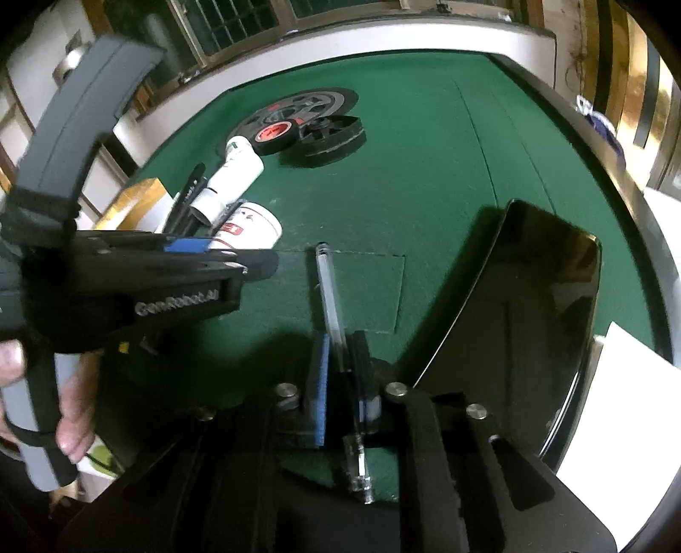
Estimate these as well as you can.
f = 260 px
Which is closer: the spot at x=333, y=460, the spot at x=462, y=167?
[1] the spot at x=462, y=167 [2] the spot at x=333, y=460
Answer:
[2]
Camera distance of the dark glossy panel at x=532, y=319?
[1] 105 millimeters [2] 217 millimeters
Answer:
[1]
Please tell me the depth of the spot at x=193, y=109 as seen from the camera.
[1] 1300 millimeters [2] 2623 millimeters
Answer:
[1]
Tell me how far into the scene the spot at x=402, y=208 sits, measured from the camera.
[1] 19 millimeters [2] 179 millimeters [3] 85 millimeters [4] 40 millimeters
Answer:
[2]
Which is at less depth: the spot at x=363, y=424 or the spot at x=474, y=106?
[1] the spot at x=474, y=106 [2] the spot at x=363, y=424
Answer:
[2]
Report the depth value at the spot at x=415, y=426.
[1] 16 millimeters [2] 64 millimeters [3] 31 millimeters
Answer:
[2]
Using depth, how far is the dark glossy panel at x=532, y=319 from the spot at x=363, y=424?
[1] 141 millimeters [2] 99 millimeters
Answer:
[2]
